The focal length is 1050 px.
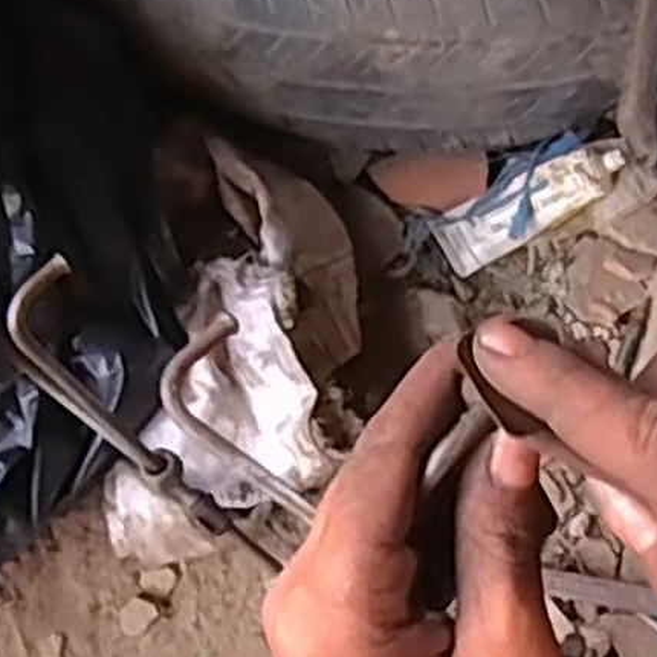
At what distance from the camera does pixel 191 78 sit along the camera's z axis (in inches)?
24.74

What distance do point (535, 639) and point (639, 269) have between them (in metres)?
0.481

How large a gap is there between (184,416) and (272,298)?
29.6cm

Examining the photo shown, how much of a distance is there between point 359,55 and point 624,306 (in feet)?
0.791

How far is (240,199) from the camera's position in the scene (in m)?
0.646

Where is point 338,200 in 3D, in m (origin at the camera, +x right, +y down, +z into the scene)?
(0.007, -0.083, 0.686)

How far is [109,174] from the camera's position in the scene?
1.977 feet

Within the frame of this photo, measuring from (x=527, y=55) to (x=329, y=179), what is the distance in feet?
0.510

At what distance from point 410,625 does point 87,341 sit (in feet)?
1.248

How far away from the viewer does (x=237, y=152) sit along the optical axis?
0.639m

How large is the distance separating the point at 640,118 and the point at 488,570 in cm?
37.4

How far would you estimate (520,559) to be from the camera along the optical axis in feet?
0.794

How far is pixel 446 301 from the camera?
68.6 cm

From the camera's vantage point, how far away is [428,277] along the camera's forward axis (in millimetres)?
692

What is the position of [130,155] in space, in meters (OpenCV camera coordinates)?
(-0.113, -0.100, 0.616)

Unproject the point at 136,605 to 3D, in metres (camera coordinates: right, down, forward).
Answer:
(-0.115, 0.167, 0.649)

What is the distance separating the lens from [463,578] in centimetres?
24.7

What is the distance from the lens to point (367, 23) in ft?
1.866
